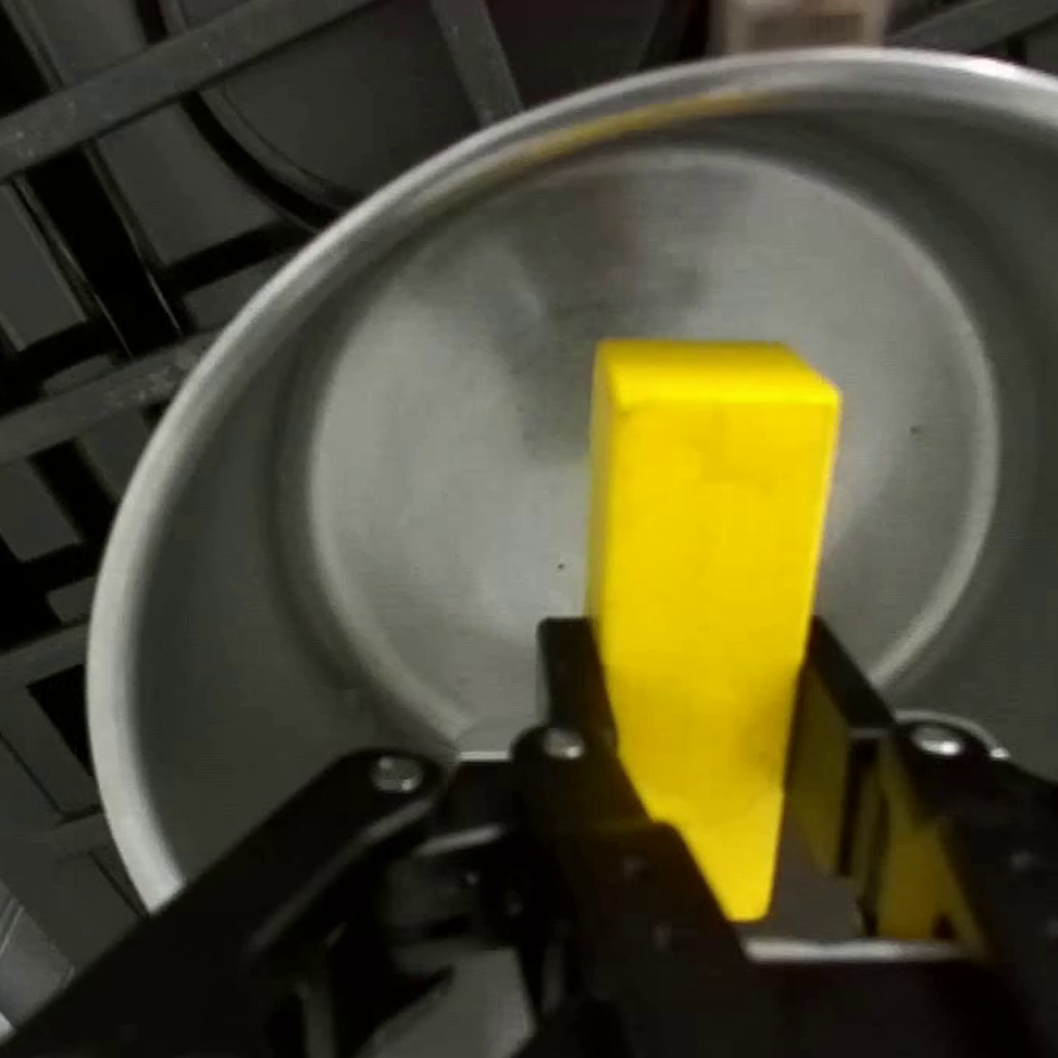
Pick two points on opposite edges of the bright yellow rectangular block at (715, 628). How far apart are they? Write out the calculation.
Real size ≈ 3.0 cm
Endpoints: (591, 618), (805, 636)
Size in the image = √((805 − 591)² + (636 − 618)²) = 215 px
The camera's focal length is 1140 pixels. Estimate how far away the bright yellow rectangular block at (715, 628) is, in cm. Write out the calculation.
Distance = focal length × real size ÷ size in the image = 1140 × 3.0 ÷ 215 = 15.9 cm
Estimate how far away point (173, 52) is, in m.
0.21
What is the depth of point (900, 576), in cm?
24.5
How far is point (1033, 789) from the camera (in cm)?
12.4
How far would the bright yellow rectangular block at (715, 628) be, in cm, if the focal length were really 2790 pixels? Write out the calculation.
Distance = focal length × real size ÷ size in the image = 2790 × 3.0 ÷ 215 = 38.9 cm
